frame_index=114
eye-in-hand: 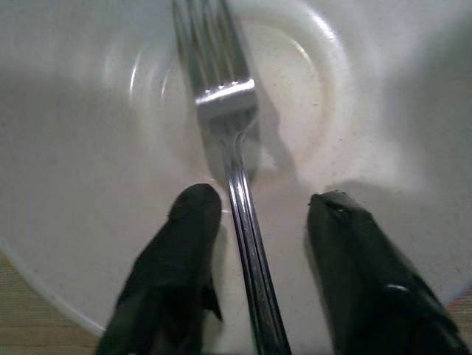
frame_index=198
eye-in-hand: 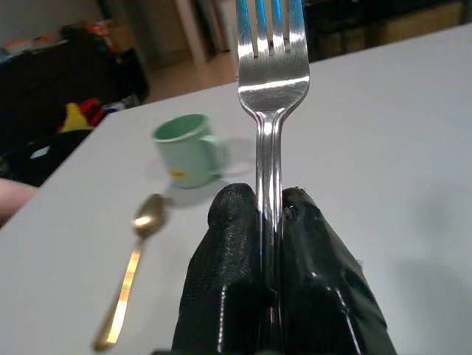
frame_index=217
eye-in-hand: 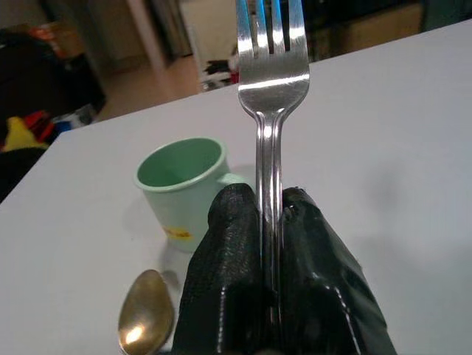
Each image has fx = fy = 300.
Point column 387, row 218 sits 275 millimeters from the camera.
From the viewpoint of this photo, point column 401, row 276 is 230 millimeters away.
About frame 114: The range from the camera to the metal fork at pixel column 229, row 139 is 112 millimeters.
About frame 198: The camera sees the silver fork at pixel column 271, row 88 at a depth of 118 millimeters.
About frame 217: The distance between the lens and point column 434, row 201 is 277 millimeters.
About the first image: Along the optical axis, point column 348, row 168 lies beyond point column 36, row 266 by 28 millimeters.
